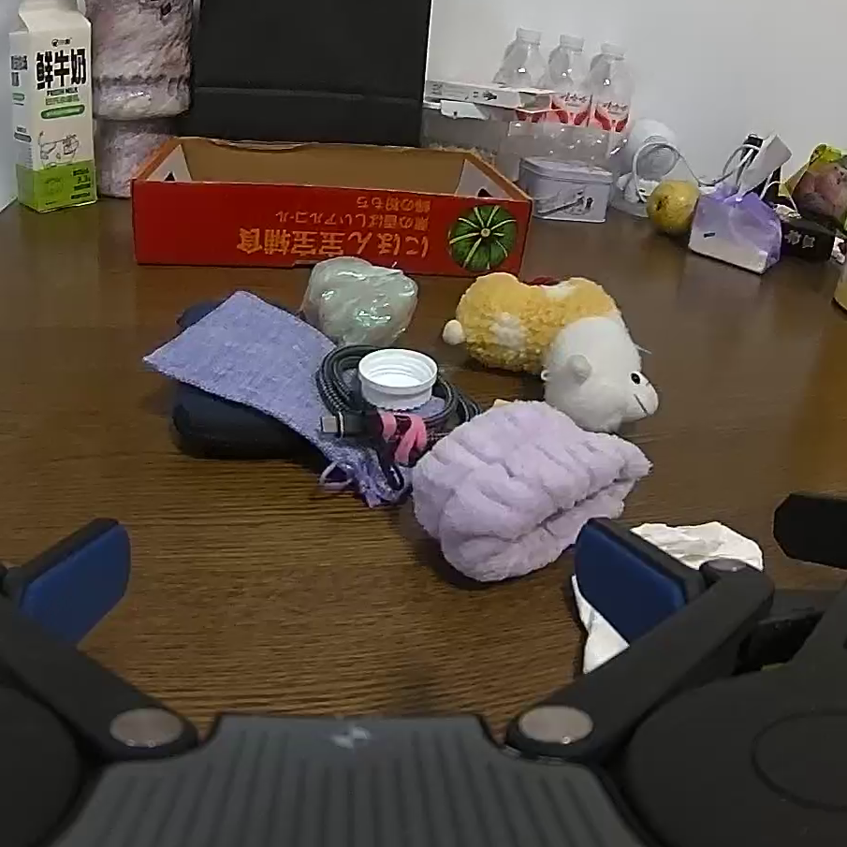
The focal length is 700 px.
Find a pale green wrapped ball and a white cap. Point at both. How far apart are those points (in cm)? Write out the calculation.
Pale green wrapped ball: at (359, 299), depth ≈ 40.4 cm
White cap: at (397, 381), depth ≈ 35.8 cm
Difference across the image ≈ 4.9 cm
Depth difference = 40.4 - 35.8 = 4.6 cm
Straight-line distance = sqrt(difference across the image^2 + depth difference^2) = sqrt(4.9^2 + 4.6^2) = 6.7 cm
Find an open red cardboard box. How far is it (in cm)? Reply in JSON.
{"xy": [329, 229], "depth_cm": 55.6}
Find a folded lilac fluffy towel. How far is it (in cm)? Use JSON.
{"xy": [521, 501], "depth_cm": 24.6}
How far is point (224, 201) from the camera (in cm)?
53.6
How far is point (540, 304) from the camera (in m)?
0.406
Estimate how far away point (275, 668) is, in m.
0.222
